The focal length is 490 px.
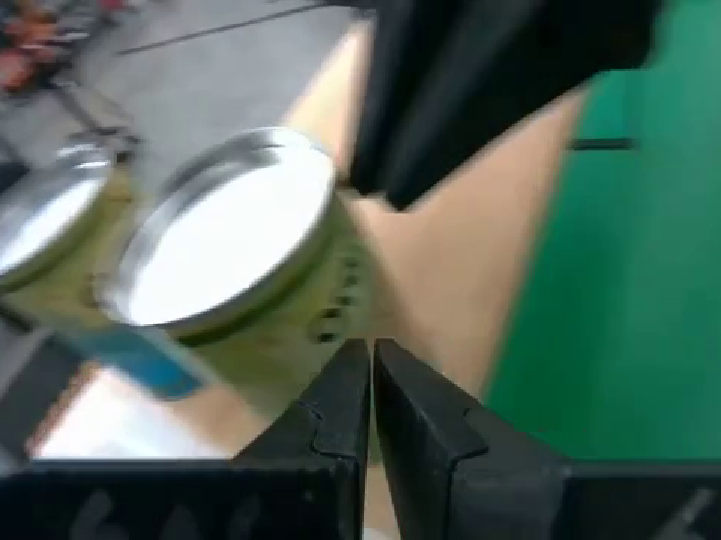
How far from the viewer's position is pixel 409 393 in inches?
3.04

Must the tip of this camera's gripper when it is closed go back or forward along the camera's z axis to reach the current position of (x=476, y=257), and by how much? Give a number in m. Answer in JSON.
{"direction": "forward", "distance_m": 0.097}

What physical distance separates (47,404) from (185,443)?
1.996 m

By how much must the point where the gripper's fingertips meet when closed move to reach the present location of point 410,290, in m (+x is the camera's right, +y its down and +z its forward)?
(0.019, -0.011, 0.100)

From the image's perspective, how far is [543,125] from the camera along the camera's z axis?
244 millimetres

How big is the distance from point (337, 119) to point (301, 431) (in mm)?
290

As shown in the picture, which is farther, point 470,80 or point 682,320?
point 682,320

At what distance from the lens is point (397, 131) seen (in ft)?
0.423

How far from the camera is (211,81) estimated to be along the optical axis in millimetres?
3239

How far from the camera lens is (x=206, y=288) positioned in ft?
0.350

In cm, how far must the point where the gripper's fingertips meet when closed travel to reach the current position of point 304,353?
2.0

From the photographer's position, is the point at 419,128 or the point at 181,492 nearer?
the point at 181,492

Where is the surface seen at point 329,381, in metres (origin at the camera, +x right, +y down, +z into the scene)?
(-0.005, 0.019, 0.081)

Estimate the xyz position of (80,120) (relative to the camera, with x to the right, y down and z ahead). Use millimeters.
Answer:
(-1889, -1009, 3139)

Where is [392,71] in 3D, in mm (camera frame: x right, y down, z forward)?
(8, -50, 123)

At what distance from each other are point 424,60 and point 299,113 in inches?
9.29

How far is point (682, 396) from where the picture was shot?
0.283m

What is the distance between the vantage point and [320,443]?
6.1cm

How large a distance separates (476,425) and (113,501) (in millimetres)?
48

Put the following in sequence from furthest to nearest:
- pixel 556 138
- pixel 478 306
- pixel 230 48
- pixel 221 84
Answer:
pixel 230 48, pixel 221 84, pixel 556 138, pixel 478 306

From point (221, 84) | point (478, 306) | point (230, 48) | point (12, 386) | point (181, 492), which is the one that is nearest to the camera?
point (181, 492)

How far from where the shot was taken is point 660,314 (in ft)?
1.041

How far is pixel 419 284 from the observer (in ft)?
0.687

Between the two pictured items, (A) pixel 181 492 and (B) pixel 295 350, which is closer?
(A) pixel 181 492

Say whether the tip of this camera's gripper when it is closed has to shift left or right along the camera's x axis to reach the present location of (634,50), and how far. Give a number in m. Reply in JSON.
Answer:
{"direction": "right", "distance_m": 0.068}

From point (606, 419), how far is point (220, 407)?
0.720 ft

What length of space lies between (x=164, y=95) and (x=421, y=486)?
152.19 inches
